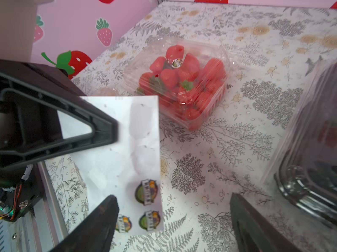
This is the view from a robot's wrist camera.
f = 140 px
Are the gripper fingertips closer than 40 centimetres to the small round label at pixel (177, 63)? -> yes
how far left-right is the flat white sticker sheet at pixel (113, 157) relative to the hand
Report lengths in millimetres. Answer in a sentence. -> The TCP must translate sideways to align with the flat white sticker sheet at pixel (113, 157), by 44 millimetres to the left.
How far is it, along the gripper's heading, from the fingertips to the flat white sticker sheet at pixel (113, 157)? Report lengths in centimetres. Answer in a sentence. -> Only counting the approach direction, the flat white sticker sheet at pixel (113, 157) is forward of the fingertip plane by 1.9 centimetres.
